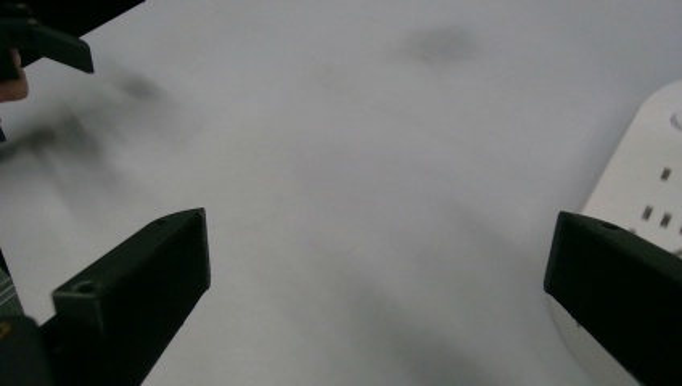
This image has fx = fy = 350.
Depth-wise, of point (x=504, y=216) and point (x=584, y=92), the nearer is point (x=504, y=216).
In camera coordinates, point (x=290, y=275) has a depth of 197 mm.
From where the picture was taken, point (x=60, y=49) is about 276 mm away.
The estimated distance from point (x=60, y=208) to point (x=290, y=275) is 211 mm.
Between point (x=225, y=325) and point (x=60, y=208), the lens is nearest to point (x=225, y=325).
